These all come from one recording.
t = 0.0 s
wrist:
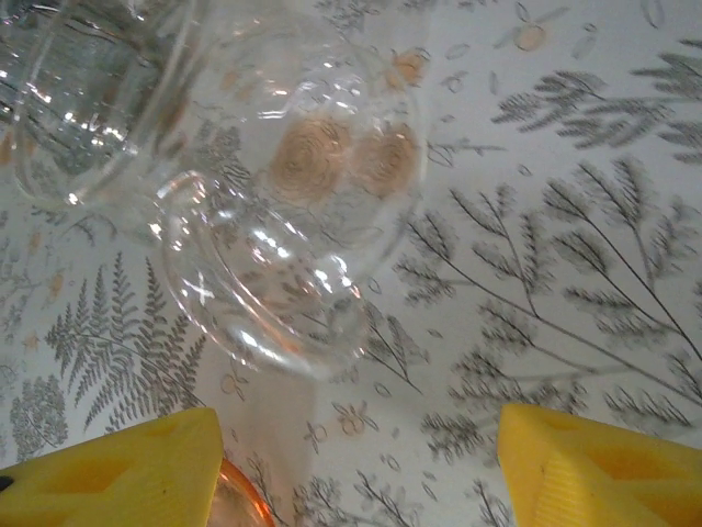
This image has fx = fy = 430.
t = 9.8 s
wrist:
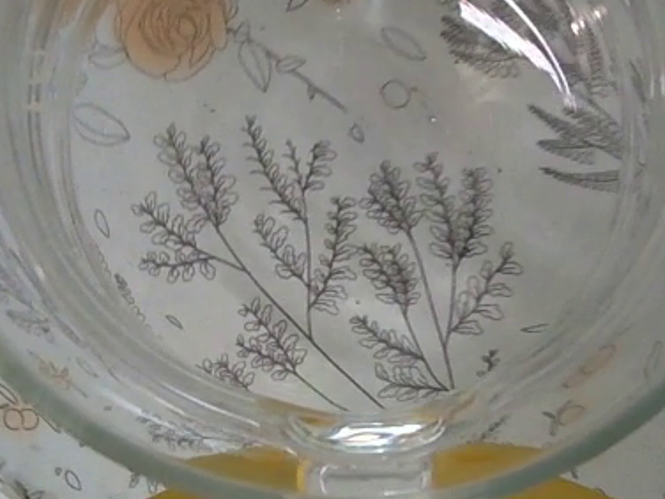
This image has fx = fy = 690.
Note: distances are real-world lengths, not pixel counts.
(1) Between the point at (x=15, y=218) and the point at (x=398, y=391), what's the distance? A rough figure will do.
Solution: about 10 centimetres
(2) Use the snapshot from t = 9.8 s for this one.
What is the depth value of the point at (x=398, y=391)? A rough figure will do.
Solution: about 15 centimetres
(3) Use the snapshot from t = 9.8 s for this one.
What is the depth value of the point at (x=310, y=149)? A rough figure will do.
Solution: about 16 centimetres
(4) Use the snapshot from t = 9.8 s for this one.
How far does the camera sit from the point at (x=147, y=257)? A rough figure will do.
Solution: about 16 centimetres
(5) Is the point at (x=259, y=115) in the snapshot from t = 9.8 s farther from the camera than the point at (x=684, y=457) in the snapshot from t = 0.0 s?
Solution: yes
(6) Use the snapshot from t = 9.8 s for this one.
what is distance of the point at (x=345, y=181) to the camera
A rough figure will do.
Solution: about 15 centimetres
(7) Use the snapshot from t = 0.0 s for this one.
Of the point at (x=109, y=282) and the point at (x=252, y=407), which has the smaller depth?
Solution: the point at (x=252, y=407)
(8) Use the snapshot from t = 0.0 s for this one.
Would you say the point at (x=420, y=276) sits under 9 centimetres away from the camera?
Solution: no
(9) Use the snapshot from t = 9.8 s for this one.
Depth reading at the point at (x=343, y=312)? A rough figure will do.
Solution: about 16 centimetres
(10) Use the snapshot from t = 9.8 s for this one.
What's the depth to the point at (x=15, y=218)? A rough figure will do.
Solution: about 16 centimetres
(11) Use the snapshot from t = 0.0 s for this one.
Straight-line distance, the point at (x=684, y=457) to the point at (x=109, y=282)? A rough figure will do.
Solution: about 27 centimetres
